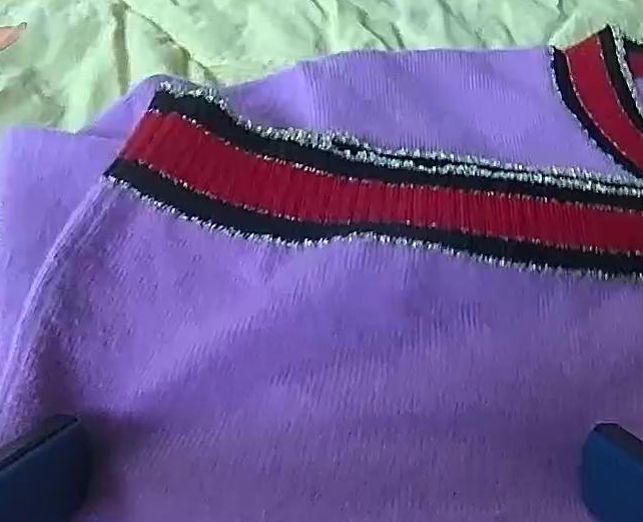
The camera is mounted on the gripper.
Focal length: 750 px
[request] Checking: how far is point <52, 504> from my camera right now? Roughly is fine. Tell me briefly.
[reply] From the lens, point <52, 504> is about 121 millimeters away.
[request] Checking: how far is point <229, 247> from my camera right now? Roughly is fine. Tell me briefly.
[reply] From the lens, point <229, 247> is about 173 millimeters away.
[request] Checking: how far is point <107, 257> from my camera right now? Roughly is fine. Tell me briefly.
[reply] From the lens, point <107, 257> is about 168 millimeters away.
[request] Checking: how far is point <305, 326> from my camera right now? Roughly is fine. Tell me briefly.
[reply] From the lens, point <305, 326> is about 162 millimeters away.
[request] Checking: how far is point <408, 315> from my camera right now? Roughly is fine. Tell me briefly.
[reply] From the lens, point <408, 315> is about 166 millimeters away.
[request] Checking: how far is point <469, 355> from my camera right now? Roughly is fine. Tell me briefly.
[reply] From the lens, point <469, 355> is about 160 millimeters away.
[request] Guess how far point <307, 447> is from the lens. Roughly is fine. Tell me briefly.
[reply] From the viewpoint of this photo, point <307, 447> is 145 millimeters away.
